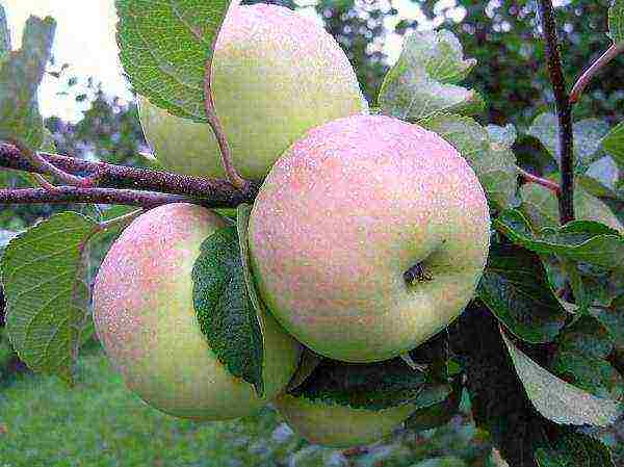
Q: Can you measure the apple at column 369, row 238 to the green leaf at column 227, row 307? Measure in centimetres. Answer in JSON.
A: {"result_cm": 5.4}
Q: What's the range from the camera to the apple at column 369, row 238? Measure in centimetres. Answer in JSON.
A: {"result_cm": 30.2}
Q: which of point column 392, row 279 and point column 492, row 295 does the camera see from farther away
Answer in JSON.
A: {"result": "point column 492, row 295"}
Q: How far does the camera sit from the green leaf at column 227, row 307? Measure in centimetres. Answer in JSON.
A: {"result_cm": 32.8}
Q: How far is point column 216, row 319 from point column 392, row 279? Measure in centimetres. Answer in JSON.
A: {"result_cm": 5.8}
